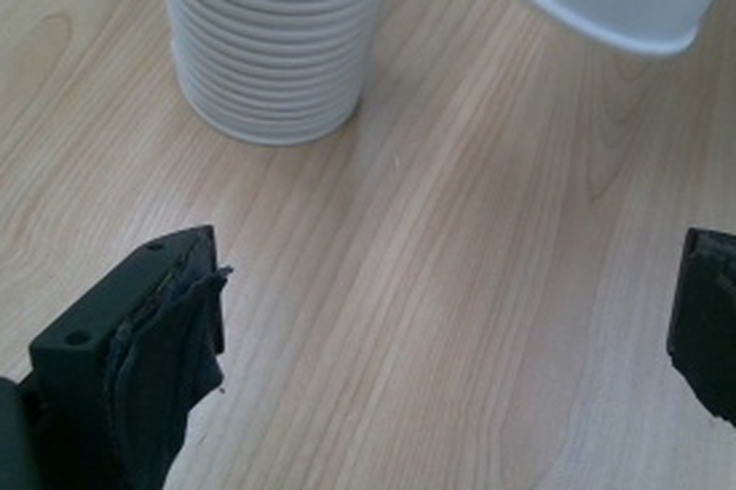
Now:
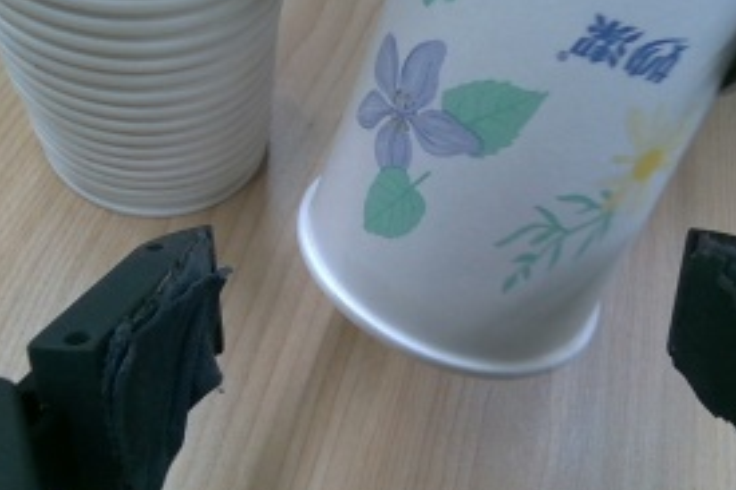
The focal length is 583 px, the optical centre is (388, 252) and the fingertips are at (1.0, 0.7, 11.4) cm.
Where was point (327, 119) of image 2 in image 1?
[411, 79]
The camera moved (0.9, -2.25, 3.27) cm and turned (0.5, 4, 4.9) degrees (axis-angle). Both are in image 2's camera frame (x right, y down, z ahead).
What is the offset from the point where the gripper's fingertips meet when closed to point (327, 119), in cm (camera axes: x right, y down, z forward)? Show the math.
Match in image 1: (411, 79)
Lens distortion: small
With the camera's turn undone = (411, 79) rotated by (-0.5, -4, -4.9) degrees = (356, 85)
Shift in y = 85 - 119 = -34 px
Pixels from centre = 85 - 252 = -167 px
Depth = (focal length * move down - pixels from centre * move ahead) / shift = (583 * (-2.25) - (-167) * 3.27) / (-34) = (-1311.75 - (-546.09)) / (-34) = -765.66 / (-34) = 22.5 cm
Right of the camera = (x - centre x) * depth / focal length = (327 - 388) * 22.5 / 583 = -2.4 cm
Down from the camera = (y - centre y) * depth / focal length = (119 - 252) * 22.5 / 583 = -5.1 cm
Offset = (right, down, depth) - fingertips = (-2.4, -5.1, 22.5) - (1.0, 0.7, 11.4) = (-3.4, -5.8, 11.1) cm
Between the fingers? no
